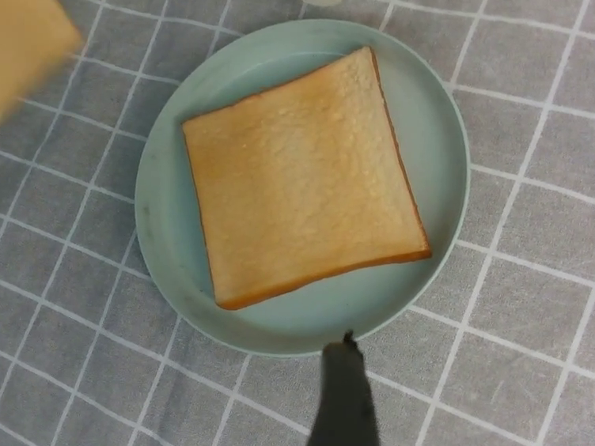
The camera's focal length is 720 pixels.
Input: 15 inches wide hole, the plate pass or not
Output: Yes
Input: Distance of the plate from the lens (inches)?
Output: 15.2 inches.
